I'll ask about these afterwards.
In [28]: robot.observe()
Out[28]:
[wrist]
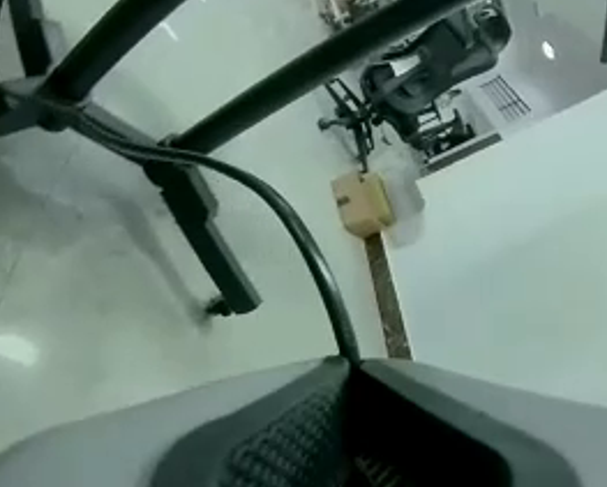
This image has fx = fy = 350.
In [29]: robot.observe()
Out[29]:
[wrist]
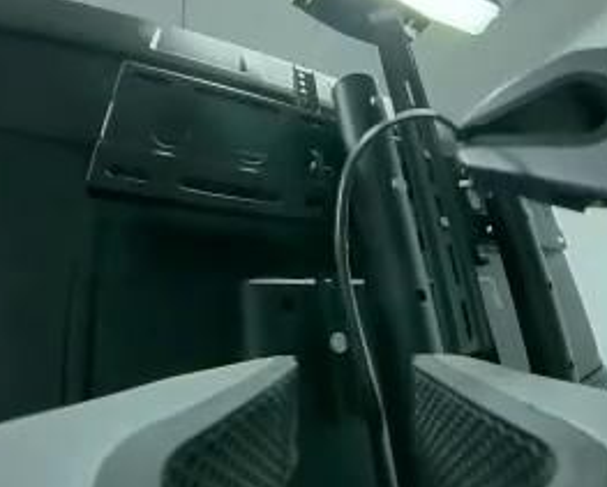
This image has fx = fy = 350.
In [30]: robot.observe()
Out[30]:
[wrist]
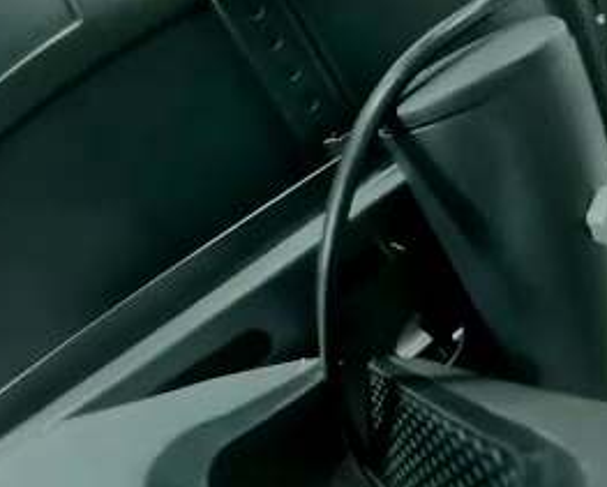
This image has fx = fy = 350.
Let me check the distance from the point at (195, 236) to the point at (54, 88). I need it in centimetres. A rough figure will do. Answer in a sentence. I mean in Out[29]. The actual distance between the point at (195, 236) and the point at (54, 88) is close to 22 cm.
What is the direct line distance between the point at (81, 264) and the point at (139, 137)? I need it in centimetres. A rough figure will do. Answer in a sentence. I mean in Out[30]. The distance separating the point at (81, 264) and the point at (139, 137) is roughly 7 cm.
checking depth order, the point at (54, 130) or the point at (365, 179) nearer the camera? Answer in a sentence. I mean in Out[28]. Of the point at (54, 130) and the point at (365, 179), the one in front from the camera's view is the point at (54, 130).
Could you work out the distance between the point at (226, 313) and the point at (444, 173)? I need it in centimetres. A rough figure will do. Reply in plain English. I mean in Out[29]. Straight-line distance, the point at (226, 313) to the point at (444, 173): 29 cm.
